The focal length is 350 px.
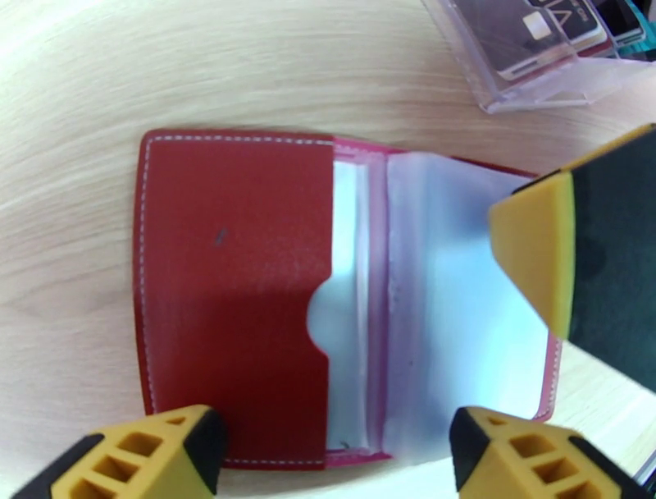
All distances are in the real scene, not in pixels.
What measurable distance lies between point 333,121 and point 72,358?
0.120 meters

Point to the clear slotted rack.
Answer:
(558,75)

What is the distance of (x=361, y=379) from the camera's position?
4.03 inches

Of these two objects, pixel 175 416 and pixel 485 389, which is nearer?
pixel 175 416

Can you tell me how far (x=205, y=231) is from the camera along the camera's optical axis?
9.3 centimetres

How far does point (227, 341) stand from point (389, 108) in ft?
0.301

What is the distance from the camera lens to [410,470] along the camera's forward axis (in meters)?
0.107

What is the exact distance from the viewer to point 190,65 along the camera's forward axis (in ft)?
0.320

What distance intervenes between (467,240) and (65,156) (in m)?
0.139

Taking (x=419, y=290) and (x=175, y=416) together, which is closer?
(x=175, y=416)

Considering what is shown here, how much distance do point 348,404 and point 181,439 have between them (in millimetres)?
53

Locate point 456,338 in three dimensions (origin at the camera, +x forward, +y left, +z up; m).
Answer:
(0.098, -0.038, -0.025)

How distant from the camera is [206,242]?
0.093m

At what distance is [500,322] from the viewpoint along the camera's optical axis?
0.102m

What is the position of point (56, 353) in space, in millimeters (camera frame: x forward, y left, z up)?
(85, 95, -34)

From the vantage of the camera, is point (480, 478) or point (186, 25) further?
point (186, 25)

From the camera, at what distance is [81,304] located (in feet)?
0.289

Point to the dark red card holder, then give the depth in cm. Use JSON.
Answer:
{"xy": [230, 287], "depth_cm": 9.4}

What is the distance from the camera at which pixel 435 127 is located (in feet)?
0.373
